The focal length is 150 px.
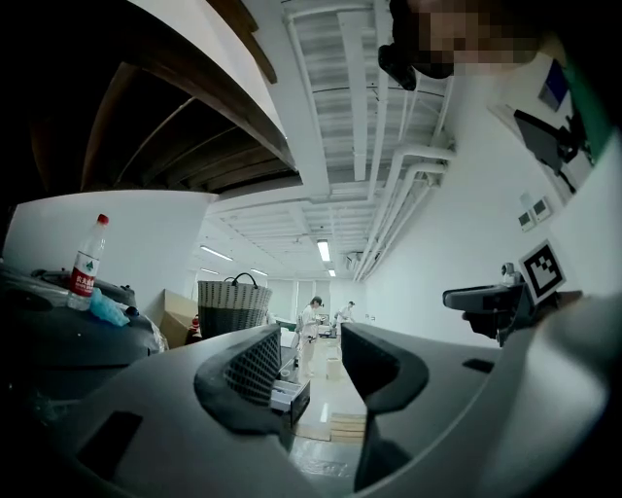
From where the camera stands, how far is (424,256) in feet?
4.972

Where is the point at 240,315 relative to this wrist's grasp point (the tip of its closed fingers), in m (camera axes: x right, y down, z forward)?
(-0.357, 0.276, 0.566)

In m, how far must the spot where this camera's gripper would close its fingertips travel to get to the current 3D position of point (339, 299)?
5.484

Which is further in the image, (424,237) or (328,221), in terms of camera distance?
(328,221)

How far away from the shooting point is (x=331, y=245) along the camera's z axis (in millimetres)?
3437

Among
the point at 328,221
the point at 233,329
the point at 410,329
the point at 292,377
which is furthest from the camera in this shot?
the point at 328,221

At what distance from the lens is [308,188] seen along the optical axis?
1.541 m

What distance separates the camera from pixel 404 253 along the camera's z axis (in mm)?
2095

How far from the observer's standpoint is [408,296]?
189.1cm

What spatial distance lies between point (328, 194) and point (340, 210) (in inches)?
27.56

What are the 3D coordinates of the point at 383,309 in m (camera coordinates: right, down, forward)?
(1.753, 1.388, 3.127)

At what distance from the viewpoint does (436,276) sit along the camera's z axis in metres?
1.237

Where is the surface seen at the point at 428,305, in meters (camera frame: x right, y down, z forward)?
(1.360, 0.627, 1.356)

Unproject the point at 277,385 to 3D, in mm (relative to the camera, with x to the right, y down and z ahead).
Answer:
(-148, 632, 539)

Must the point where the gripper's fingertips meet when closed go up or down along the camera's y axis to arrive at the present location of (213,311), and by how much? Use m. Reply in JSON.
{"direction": "down", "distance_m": 0.248}

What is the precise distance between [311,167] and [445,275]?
1644mm

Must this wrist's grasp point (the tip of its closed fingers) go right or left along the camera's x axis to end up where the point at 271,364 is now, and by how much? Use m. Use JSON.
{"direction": "left", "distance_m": 0.035}

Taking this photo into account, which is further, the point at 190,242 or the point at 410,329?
the point at 410,329

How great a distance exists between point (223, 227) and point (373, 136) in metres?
3.089

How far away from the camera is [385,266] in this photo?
10.350ft

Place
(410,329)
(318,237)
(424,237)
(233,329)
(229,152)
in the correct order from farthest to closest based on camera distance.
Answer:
1. (318,237)
2. (410,329)
3. (424,237)
4. (229,152)
5. (233,329)

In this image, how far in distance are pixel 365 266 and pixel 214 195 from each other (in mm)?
3802

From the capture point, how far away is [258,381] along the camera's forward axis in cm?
7.3

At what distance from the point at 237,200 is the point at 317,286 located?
182.25 inches

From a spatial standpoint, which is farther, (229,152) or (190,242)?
(190,242)

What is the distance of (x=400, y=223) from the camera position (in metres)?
1.812

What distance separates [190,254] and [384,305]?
12.436ft
